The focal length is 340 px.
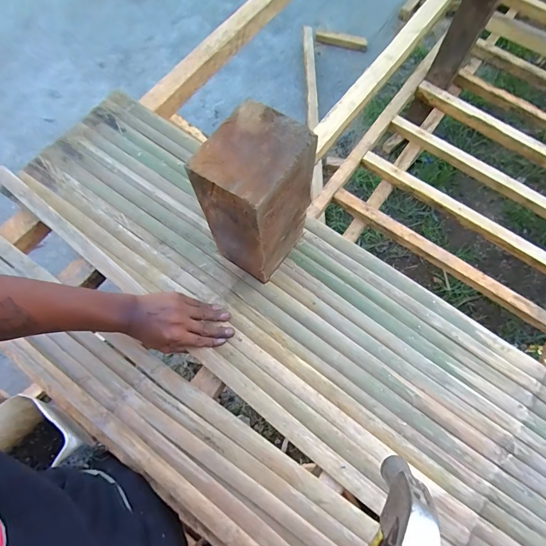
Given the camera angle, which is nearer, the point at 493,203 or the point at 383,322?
the point at 383,322

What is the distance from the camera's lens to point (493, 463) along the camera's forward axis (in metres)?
0.485

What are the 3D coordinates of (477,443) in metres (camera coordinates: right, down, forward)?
(0.297, 0.248, 0.493)

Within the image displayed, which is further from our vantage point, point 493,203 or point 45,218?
point 493,203

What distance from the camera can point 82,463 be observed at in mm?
455

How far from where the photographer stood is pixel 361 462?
1.598 feet

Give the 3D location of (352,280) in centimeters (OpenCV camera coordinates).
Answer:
(13.3, 1.2, 57.3)

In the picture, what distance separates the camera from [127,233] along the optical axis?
23.84 inches

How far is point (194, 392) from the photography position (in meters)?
0.510

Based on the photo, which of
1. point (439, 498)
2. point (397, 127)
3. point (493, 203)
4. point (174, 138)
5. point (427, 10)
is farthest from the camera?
point (493, 203)

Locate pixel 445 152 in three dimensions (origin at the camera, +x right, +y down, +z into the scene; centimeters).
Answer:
(62.3, -43.6, 122.4)

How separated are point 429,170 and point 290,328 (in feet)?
4.332

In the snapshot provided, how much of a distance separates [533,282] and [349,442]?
4.486ft

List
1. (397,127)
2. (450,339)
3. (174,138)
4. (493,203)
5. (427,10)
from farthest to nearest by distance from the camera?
(493,203)
(397,127)
(427,10)
(174,138)
(450,339)

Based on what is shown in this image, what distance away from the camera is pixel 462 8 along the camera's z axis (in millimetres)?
1043

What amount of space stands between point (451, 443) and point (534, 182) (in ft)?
5.261

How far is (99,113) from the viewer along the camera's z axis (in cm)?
66.9

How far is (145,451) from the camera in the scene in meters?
0.474

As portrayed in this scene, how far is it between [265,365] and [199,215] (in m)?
0.287

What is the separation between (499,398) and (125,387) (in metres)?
0.559

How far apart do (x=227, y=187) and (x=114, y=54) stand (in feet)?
6.342

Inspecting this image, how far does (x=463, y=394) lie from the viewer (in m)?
0.515
